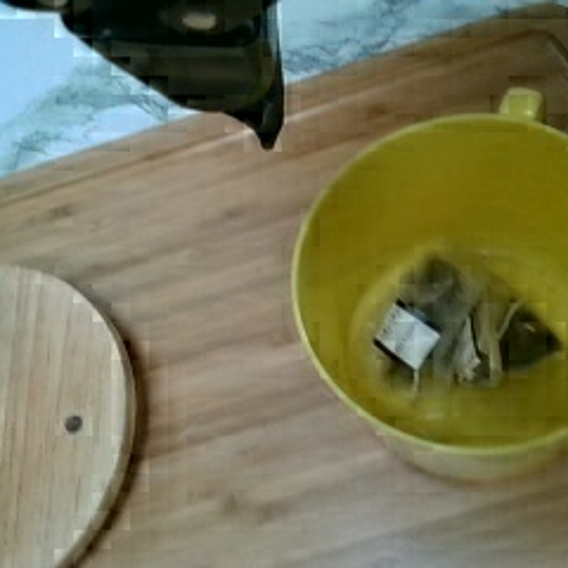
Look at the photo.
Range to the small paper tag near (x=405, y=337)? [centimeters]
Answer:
26.6
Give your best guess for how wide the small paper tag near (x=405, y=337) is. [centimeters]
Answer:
2.0
